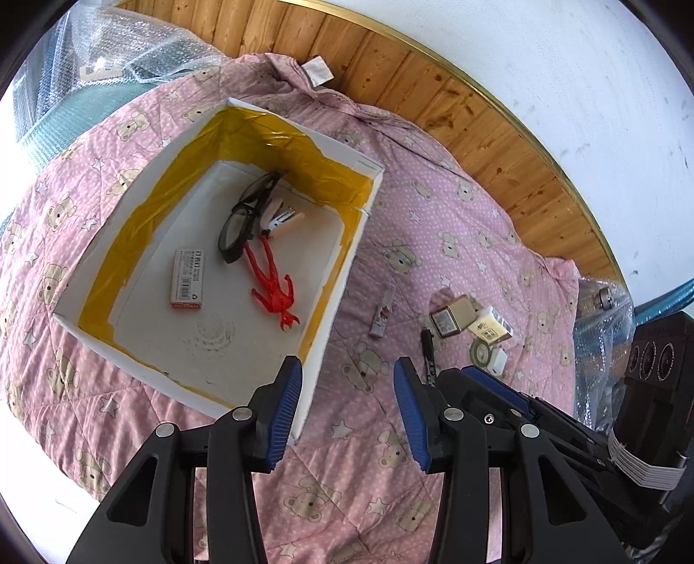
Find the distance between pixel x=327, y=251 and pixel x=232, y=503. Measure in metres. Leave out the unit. 0.332
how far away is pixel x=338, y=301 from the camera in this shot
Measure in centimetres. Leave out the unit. 20.5
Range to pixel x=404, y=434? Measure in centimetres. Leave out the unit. 31.5
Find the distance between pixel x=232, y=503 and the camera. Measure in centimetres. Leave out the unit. 4.3
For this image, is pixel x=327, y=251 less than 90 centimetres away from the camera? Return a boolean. True
